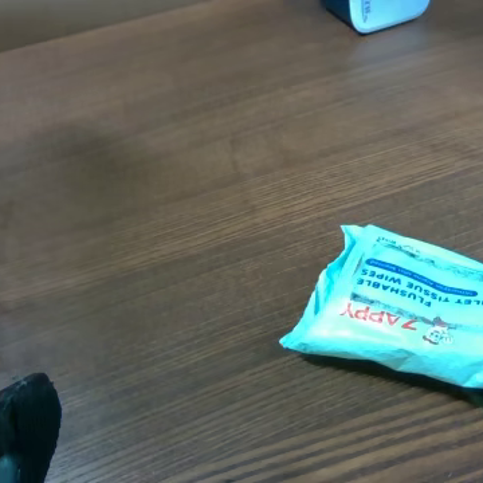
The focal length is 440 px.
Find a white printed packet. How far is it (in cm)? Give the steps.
Position in the image: (415, 309)
Edges: (444, 379), (470, 258)
Span in the image = sqrt((470 - 444)**2 + (379 - 258)**2) = 124 px
Physical span ~ 5.6 cm
Distance from the camera = focal length * physical span / span in the image = 440 * 5.6 / 124 = 19.9 cm
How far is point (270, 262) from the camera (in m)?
0.251
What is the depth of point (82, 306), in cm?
24.5
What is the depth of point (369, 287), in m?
0.192
